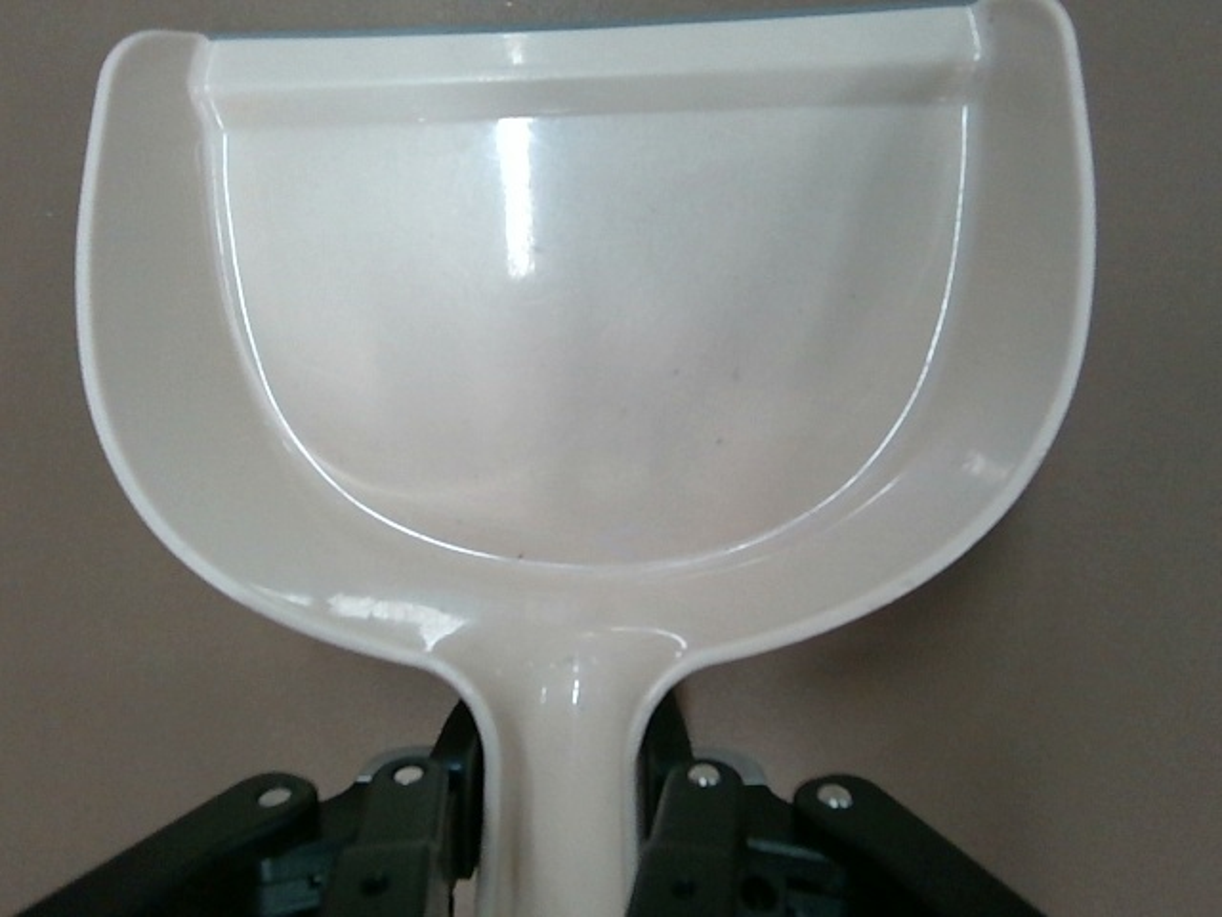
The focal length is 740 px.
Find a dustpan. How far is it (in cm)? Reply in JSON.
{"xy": [562, 371], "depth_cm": 20.0}
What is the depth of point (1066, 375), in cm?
15.7
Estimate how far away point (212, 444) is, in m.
0.178
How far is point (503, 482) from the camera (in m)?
0.200
